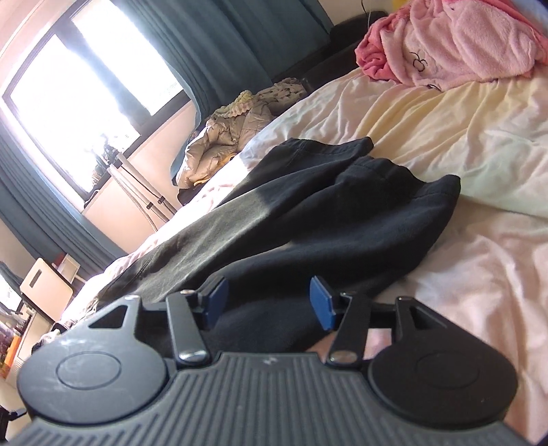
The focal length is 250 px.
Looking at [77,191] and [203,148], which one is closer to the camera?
[203,148]

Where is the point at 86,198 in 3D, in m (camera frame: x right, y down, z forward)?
(-1.509, -0.185, 1.729)

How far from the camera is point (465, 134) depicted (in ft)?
0.838

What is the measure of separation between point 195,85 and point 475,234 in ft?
5.338

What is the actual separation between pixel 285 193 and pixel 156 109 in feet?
5.738

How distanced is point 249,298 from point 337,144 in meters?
0.339

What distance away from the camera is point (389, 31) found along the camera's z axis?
0.448 m

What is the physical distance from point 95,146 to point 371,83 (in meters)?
1.445

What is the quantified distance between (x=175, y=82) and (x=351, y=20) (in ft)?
4.222

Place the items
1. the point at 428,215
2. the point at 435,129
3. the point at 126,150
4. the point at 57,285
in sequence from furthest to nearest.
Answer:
1. the point at 126,150
2. the point at 57,285
3. the point at 435,129
4. the point at 428,215

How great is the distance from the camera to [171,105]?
160.0 centimetres

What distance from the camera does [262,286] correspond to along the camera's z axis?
0.910ft

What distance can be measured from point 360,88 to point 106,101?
1851 millimetres

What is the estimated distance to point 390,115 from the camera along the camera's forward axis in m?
0.406

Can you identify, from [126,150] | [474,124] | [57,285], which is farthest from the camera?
[126,150]

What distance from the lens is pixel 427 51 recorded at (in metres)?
0.366

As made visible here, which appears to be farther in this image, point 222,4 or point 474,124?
point 222,4

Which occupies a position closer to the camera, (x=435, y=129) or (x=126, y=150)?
(x=435, y=129)

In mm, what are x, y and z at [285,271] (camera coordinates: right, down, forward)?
(18, 54, 268)

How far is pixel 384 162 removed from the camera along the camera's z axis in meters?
0.280

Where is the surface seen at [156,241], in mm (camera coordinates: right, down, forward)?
(-288, 54, 613)

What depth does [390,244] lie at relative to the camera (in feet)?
0.703

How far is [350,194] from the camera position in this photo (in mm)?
292
